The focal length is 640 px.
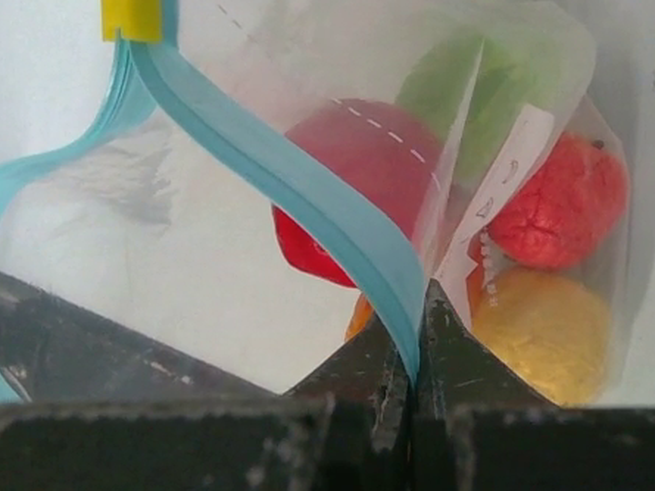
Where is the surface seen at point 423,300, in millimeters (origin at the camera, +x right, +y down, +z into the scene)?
(19, 11, 123)

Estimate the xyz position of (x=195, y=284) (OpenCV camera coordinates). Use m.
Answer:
(-0.087, 0.026, 0.446)

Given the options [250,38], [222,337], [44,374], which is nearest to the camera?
[250,38]

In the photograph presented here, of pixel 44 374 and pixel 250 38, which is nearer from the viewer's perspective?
pixel 250 38

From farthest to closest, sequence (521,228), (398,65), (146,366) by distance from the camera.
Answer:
1. (146,366)
2. (398,65)
3. (521,228)

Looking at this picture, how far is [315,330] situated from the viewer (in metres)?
0.399

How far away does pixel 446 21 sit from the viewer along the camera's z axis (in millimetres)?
337

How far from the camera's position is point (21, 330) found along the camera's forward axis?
529mm

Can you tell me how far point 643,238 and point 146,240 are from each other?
0.328 m

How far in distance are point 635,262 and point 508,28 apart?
0.451 feet

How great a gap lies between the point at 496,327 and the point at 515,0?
0.570ft

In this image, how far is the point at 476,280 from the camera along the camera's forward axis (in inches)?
11.17

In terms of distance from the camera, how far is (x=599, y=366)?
0.916ft

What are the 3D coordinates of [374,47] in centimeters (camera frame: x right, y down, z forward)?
(2.8, -11.4, 36.1)

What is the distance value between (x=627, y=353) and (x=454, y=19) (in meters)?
0.199

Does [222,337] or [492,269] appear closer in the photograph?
[492,269]

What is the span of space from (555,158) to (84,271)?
0.364m

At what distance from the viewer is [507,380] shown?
0.085 m

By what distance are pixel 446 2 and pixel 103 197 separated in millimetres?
284

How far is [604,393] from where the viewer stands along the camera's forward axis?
312 mm

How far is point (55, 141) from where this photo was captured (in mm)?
506

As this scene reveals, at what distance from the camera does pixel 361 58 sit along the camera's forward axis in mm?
366
